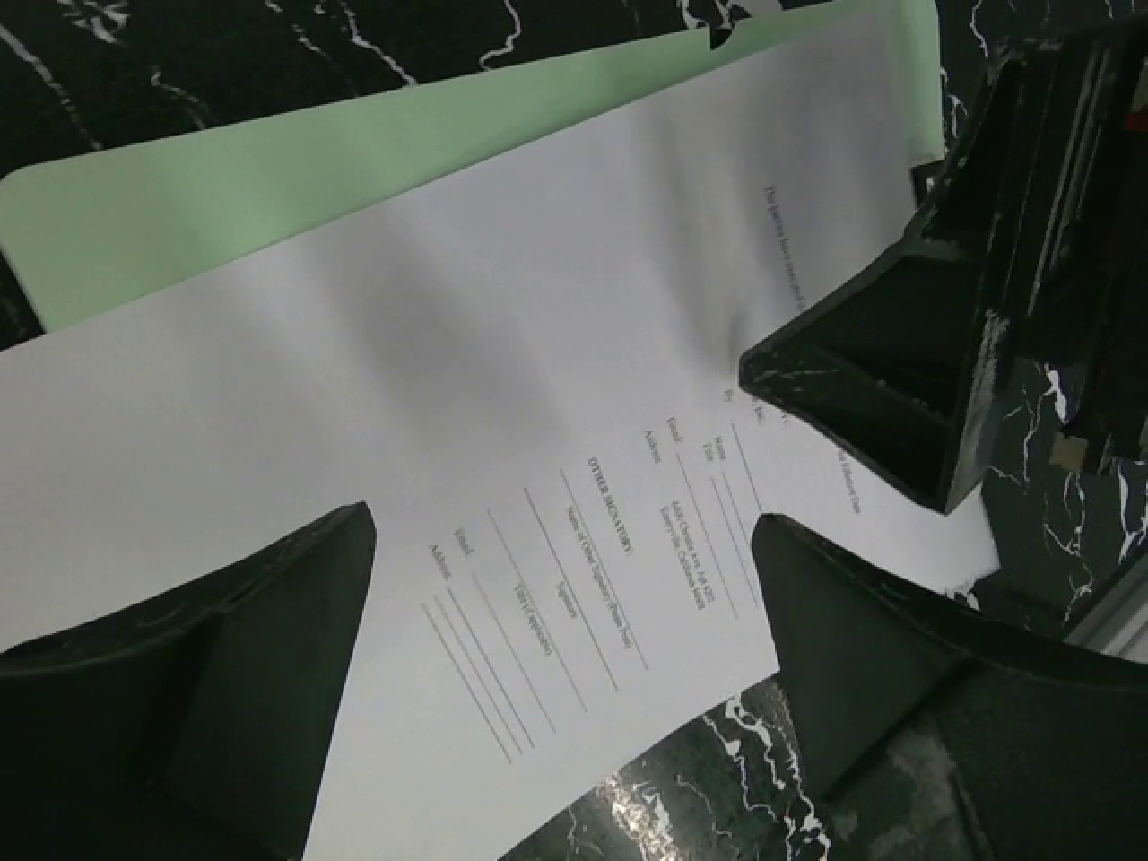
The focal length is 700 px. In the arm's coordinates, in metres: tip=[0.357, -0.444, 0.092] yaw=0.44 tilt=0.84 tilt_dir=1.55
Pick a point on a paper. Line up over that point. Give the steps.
Paper: pixel (492, 357)
Spot straight below the gripper: (461, 468)
Offset right in the image ≈ 0.009 m
Offset up in the image ≈ 0.033 m
Image right, in the arm's axes = (cos(yaw), sin(yaw)) = (cos(0.44), sin(0.44)) = (0.905, 0.426)
Image up, in the arm's axes = (-sin(yaw), cos(yaw)) = (-0.426, 0.905)
Move = offset right · image right + offset up · image up = 0.009 · (0.905, 0.426) + 0.033 · (-0.426, 0.905) = (-0.006, 0.034) m
Target = tip + move = (0.357, -0.444) + (-0.006, 0.034) = (0.351, -0.410) m
Length of the move = √((-0.006)² + 0.034²) = 0.035 m
Already lined up (within 0.02 m)? 0.035 ≥ 0.02, so no
